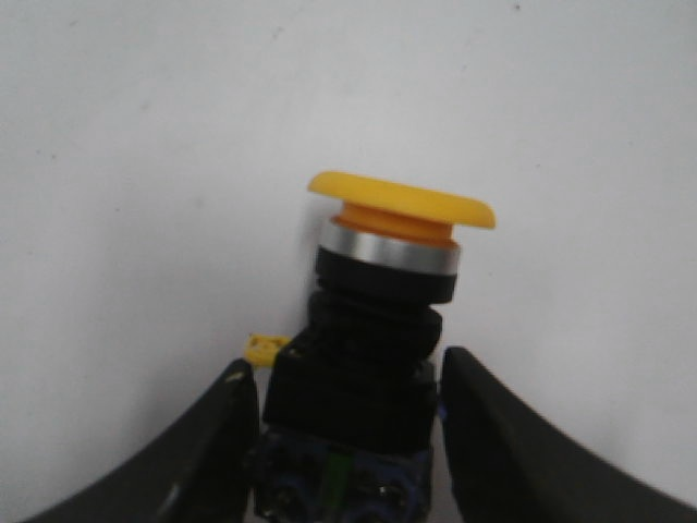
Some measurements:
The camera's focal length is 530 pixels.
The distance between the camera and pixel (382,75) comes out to 0.14 m.
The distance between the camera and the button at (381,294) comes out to 0.10 m.
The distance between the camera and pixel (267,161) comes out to 0.14 m.
